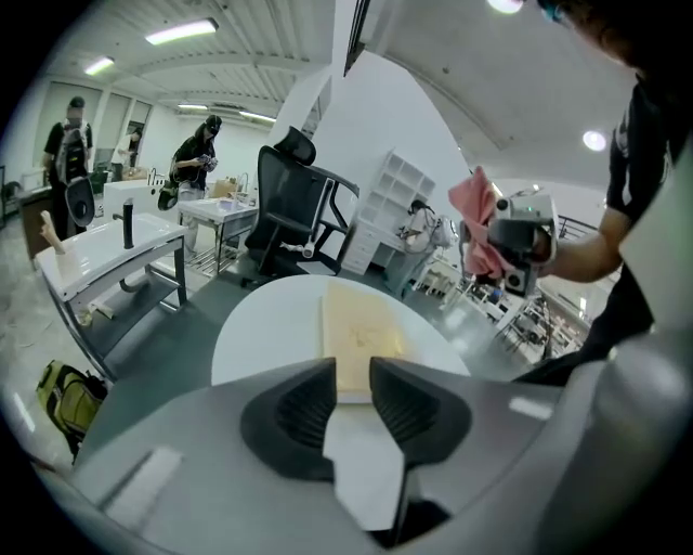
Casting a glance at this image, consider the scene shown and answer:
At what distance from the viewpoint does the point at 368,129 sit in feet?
6.793

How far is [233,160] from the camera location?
3.533 meters

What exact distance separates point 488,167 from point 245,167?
8.647 m

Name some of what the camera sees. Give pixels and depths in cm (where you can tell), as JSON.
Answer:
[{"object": "black office chair", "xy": [298, 207], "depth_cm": 118.7}, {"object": "cloth", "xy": [475, 222], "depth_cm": 12.2}, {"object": "green backpack", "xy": [68, 396]}, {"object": "book", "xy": [363, 335]}]

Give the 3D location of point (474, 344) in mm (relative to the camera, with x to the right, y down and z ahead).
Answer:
(1998, 1165, 2139)

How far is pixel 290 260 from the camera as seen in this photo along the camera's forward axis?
0.957 m

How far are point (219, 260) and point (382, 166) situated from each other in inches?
99.04

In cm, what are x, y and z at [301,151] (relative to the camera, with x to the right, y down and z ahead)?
(-35.3, -84.6, 93.5)

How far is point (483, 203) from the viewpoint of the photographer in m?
0.116

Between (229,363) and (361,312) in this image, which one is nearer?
(229,363)

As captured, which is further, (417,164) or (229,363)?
(417,164)

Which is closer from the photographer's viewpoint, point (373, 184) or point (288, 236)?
point (288, 236)

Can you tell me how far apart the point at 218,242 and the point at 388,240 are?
209.4cm

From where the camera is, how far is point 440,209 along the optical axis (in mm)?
2697

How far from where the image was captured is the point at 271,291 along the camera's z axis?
31.2 centimetres

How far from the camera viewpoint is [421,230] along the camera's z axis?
2074 millimetres

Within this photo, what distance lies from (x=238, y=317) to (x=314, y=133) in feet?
9.611

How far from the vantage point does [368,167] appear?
2.310 m
